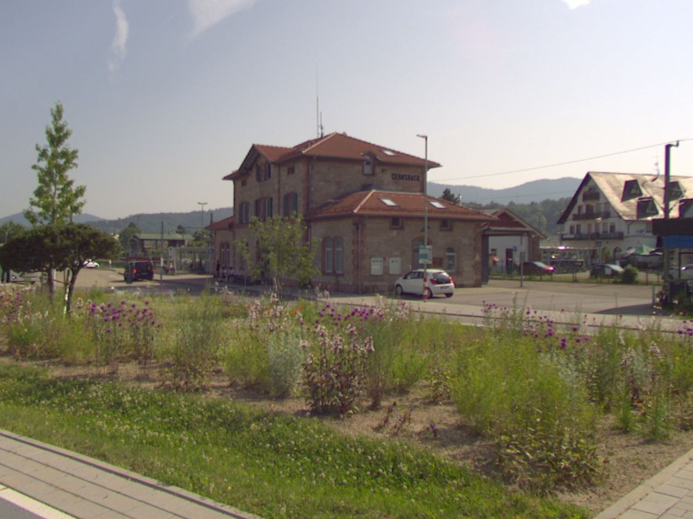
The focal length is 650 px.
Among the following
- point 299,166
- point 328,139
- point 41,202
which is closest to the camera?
point 41,202

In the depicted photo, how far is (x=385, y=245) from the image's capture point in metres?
38.4

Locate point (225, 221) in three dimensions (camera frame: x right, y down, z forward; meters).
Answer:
(-11.17, -3.42, 58.83)

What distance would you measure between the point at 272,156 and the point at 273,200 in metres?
3.10

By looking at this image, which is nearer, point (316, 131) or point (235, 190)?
point (316, 131)

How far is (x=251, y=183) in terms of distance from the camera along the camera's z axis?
1986 inches

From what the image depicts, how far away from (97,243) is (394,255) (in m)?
25.3

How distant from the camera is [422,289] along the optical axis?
35.3 metres

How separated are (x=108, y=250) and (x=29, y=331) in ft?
14.3

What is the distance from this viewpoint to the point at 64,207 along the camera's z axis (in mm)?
21394

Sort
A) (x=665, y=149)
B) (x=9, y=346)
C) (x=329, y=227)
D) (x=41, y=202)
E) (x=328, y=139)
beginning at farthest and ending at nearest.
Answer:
(x=665, y=149) → (x=328, y=139) → (x=329, y=227) → (x=41, y=202) → (x=9, y=346)

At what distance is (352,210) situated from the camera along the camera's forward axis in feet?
122

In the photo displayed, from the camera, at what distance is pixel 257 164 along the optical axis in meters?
49.1

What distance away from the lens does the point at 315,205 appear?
4280 cm

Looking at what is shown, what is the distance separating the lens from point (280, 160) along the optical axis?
44.6 m

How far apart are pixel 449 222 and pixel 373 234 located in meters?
5.63

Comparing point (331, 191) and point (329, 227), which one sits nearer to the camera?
point (329, 227)

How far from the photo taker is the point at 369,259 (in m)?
37.8

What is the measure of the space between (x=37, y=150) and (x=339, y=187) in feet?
81.9

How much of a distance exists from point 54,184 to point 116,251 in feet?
27.4

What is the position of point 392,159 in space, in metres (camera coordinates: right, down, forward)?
(3.17, -6.75, 45.49)

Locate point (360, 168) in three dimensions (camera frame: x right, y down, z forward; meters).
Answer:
(0.90, -6.04, 44.43)

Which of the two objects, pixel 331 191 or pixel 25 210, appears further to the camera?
pixel 331 191
